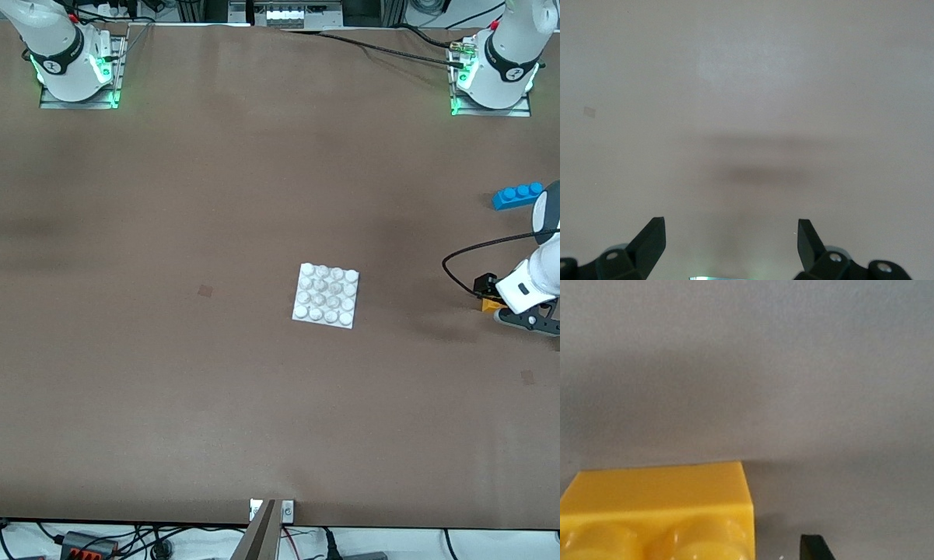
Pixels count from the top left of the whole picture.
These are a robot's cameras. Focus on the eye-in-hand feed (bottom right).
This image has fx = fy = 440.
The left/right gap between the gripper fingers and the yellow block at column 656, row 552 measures 0.3 cm left.
